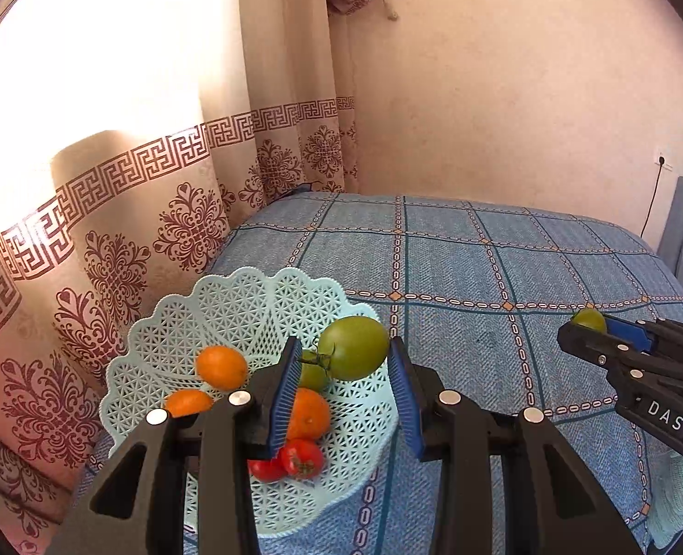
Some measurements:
I want to know how far the spot at (x=403, y=492) is from the camera. No need to be exact. Reply in plain English. Answer: The camera is 142 millimeters from the spot at (x=403, y=492).
I want to know how far the spot at (x=392, y=103) is from the camera. No need to be exact. Reply in plain English. Answer: The camera is 896 millimeters from the spot at (x=392, y=103).
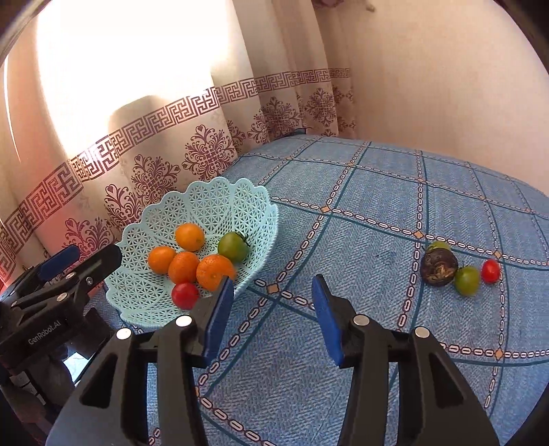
I want to know how far the spot at (x=360, y=229) is from the camera. No need to be exact. Reply in plain English. Answer: The camera is 236 millimeters from the spot at (x=360, y=229).
I want to know how far the spot at (x=361, y=284) is from the camera. No need to be exact. Reply in plain English. Answer: The camera is 185 millimeters from the spot at (x=361, y=284).
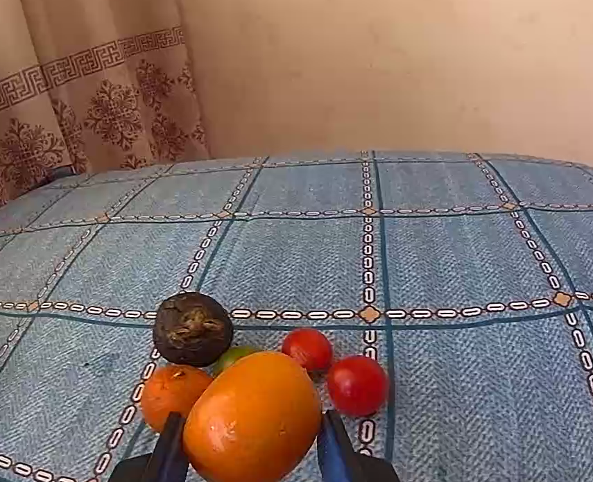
I want to know how far the spot at (x=114, y=337) is from the camera. No need to be exact. Reply in plain English. Answer: The camera is 257 millimeters from the spot at (x=114, y=337).
I want to know how far the spot at (x=569, y=82) is from the camera. No need to be exact. Reply in plain English. Answer: The camera is 863 millimeters from the spot at (x=569, y=82).
